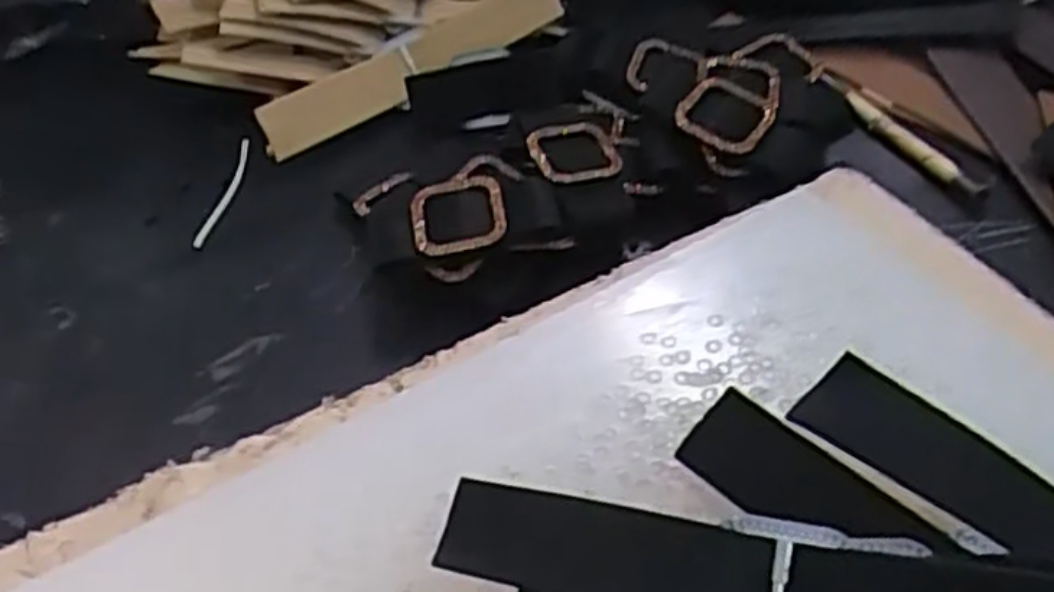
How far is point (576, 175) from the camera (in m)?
0.33
